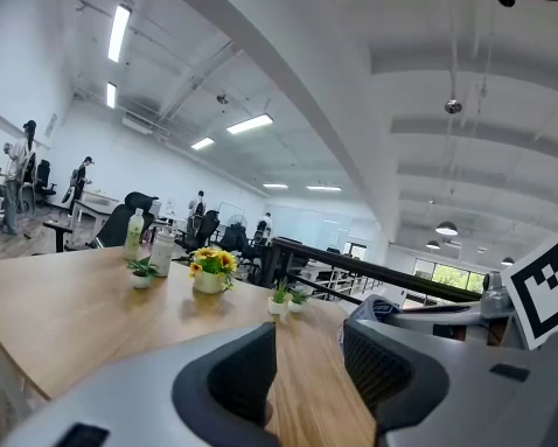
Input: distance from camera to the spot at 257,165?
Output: About 6.32 meters from the camera.
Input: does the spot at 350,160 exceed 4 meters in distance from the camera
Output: No
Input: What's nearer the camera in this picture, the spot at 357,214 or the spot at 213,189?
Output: That's the spot at 357,214.
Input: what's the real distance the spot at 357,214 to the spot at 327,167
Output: About 1.66 meters, straight-line.
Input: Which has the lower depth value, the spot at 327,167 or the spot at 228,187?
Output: The spot at 327,167 is closest.
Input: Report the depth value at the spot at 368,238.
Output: It's about 4.56 meters away.
